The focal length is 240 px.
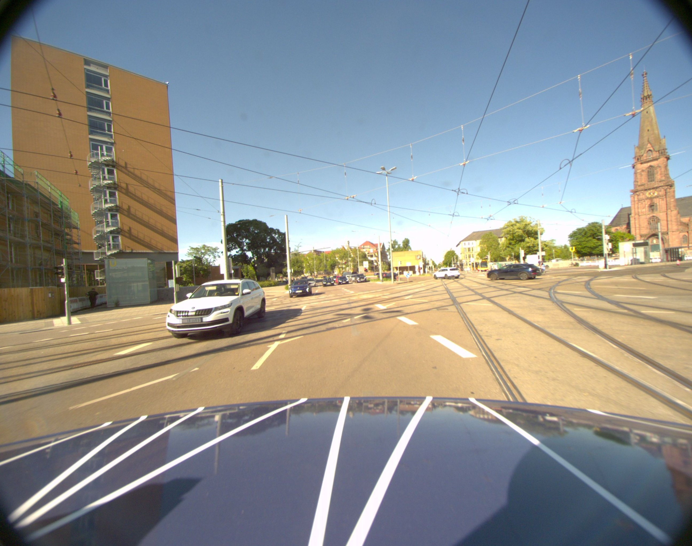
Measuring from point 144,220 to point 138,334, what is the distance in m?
43.7

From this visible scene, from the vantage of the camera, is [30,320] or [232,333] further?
[30,320]

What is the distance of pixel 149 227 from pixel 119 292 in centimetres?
2711

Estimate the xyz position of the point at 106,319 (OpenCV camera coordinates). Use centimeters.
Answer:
(-1428, 261, 1438)

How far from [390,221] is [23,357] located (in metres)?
29.1

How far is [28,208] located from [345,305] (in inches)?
1182

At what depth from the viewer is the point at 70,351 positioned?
22.8 ft

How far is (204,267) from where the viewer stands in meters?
45.3

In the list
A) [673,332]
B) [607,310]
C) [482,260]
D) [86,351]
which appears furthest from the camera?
[482,260]

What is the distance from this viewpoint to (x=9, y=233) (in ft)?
57.3

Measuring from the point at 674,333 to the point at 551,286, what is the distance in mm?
13757

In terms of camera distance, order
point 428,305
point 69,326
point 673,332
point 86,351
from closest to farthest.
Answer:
1. point 673,332
2. point 86,351
3. point 428,305
4. point 69,326

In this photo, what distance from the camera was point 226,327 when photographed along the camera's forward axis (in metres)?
6.68

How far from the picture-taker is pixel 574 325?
6734 mm

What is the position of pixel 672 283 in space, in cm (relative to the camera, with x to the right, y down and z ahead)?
(2016, 46, 1506)

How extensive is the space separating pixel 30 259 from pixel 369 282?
36.2 meters

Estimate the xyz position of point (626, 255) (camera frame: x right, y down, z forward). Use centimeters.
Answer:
(4977, -358, 4338)

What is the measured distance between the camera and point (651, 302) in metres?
9.11

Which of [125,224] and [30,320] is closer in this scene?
[30,320]

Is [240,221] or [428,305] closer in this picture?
[428,305]

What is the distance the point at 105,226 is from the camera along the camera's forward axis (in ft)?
127

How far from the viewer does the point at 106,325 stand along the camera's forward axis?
12532 millimetres

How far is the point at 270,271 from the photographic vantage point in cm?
7085
